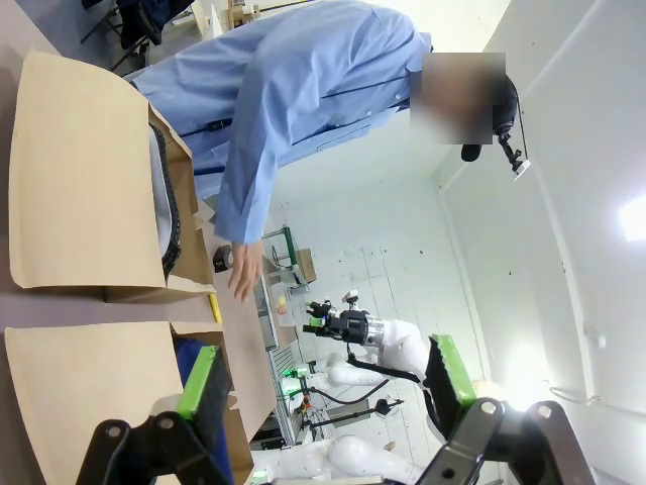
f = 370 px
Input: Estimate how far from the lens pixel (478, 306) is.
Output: 3.25 meters.
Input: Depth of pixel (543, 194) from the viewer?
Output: 1.99 meters.
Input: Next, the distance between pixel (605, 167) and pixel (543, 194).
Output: 0.56 meters.
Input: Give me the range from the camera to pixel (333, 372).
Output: 2.00 meters.
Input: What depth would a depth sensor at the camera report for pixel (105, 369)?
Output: 0.25 meters.
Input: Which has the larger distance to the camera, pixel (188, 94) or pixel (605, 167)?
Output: Pixel (605, 167).
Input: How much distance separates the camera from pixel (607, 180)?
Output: 1.45 meters.
